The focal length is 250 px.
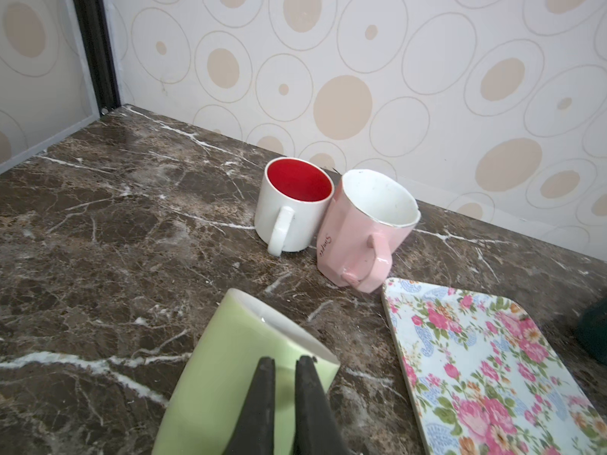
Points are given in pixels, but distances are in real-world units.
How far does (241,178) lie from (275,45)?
0.215 metres

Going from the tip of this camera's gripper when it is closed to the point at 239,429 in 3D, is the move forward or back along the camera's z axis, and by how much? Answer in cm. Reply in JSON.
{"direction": "back", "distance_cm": 3.3}

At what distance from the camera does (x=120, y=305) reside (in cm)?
21.8

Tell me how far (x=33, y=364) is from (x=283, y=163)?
284mm

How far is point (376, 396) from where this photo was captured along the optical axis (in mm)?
238

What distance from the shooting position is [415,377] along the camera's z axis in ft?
0.855

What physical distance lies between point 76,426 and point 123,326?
0.066 meters

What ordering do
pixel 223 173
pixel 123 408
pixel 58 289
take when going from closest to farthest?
pixel 123 408 → pixel 58 289 → pixel 223 173

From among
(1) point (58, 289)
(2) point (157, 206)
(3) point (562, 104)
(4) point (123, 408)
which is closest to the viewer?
(4) point (123, 408)

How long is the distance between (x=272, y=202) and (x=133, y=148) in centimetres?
26.0

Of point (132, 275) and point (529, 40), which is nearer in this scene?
point (132, 275)

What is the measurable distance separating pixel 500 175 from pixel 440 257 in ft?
0.821

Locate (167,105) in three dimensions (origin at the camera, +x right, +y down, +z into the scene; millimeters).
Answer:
(-271, -226, 483)

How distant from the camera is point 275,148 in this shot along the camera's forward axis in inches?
20.60

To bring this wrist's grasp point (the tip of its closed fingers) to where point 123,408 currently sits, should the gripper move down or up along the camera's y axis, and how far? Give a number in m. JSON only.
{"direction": "down", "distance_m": 0.072}

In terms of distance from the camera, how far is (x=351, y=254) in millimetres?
259

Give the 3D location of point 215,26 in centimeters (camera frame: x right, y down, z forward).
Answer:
(-14.5, -30.8, 40.4)

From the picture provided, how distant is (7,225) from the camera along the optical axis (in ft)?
0.759

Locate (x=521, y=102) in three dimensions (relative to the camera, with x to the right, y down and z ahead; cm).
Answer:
(36.0, -19.5, 45.3)

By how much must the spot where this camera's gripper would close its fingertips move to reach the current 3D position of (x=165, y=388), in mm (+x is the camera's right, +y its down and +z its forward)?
(-100, 66, 95)

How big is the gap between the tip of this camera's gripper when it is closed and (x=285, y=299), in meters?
0.184

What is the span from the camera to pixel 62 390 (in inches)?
6.63

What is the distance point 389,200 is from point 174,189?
0.277 meters

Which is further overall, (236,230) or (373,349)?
(236,230)

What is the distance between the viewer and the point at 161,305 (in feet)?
0.755

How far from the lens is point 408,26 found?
0.397 meters

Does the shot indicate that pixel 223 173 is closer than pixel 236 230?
No
